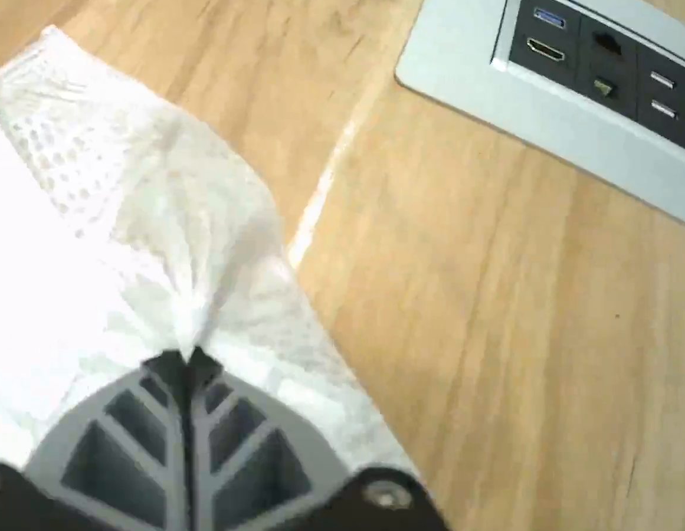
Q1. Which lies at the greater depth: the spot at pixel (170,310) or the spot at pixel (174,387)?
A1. the spot at pixel (170,310)

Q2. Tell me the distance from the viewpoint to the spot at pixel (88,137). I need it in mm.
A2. 146 millimetres

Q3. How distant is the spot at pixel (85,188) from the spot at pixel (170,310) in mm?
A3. 41 millimetres

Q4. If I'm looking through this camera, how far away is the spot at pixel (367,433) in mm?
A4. 136 millimetres

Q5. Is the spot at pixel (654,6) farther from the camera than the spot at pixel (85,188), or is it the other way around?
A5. the spot at pixel (654,6)

